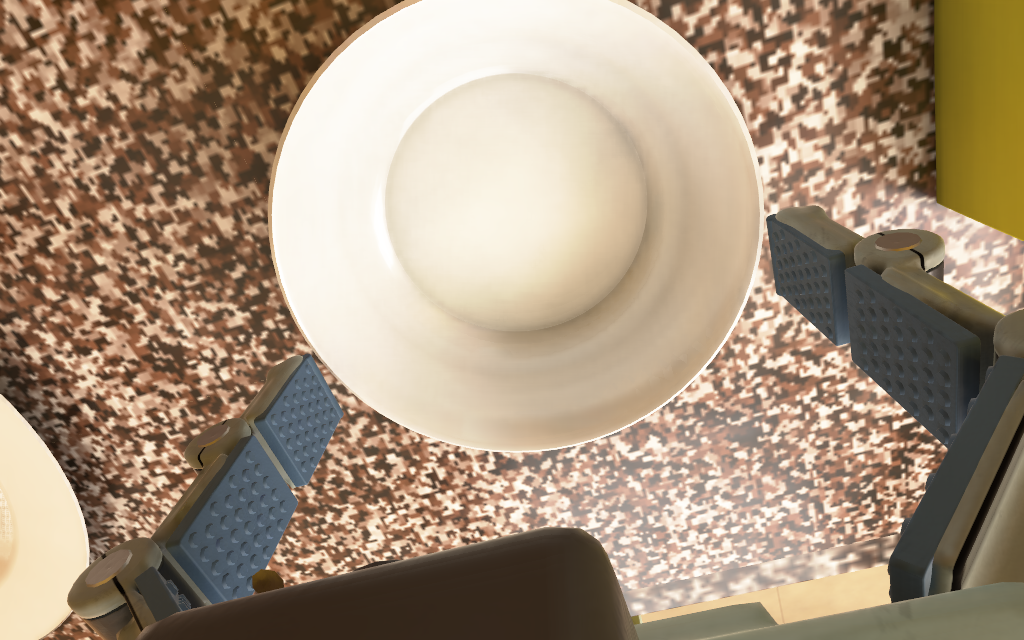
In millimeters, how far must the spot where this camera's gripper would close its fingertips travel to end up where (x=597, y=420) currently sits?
55

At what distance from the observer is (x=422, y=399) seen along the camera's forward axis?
0.212 m

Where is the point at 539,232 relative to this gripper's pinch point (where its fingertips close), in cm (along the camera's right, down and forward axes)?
(0.3, -3.5, 5.0)

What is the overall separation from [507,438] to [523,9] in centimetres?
13.9

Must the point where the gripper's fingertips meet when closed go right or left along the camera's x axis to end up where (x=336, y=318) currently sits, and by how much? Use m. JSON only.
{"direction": "left", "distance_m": 0.068}

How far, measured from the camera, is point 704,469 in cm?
28.1

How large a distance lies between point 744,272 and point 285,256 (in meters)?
0.143

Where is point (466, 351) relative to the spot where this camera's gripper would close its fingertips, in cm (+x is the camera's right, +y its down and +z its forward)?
(-2.6, 1.2, 6.3)

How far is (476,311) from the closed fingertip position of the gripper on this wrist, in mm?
69

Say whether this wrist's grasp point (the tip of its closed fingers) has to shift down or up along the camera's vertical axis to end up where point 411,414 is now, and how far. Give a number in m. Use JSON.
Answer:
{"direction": "down", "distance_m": 0.033}

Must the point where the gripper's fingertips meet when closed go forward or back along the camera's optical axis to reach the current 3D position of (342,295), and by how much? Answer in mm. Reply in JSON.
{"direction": "forward", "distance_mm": 32}

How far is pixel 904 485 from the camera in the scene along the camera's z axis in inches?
11.19

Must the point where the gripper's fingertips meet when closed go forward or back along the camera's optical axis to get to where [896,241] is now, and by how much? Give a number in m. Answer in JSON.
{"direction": "back", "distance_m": 0.051}

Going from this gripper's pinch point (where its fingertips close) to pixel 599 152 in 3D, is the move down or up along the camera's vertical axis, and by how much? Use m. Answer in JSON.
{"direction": "up", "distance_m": 0.062}

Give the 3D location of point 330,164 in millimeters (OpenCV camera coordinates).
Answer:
(-59, -51, 186)

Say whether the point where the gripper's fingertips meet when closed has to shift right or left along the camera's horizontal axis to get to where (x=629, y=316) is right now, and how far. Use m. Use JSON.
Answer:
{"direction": "right", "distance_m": 0.039}

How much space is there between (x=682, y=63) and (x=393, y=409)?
142 mm

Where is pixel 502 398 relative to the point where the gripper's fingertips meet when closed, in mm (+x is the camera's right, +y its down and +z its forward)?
(-11, 30, 51)

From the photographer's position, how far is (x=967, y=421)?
3.04 inches

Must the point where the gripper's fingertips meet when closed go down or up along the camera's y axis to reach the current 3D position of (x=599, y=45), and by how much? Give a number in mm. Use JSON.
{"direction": "up", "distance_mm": 83}
